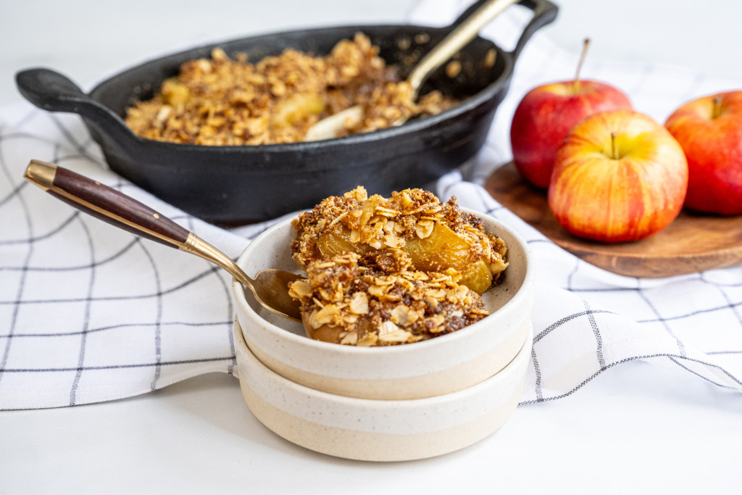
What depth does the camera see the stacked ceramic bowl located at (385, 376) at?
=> About 41.9 cm.
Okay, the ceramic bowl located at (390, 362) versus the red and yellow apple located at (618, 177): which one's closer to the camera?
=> The ceramic bowl is in front.
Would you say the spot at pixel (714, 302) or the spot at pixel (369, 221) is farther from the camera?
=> The spot at pixel (714, 302), by depth.
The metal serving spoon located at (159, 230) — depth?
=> I'd say 45.3 cm.
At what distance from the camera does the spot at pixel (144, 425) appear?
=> About 48.7 cm.
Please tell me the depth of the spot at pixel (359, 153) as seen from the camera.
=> Maybe 59.9 cm.
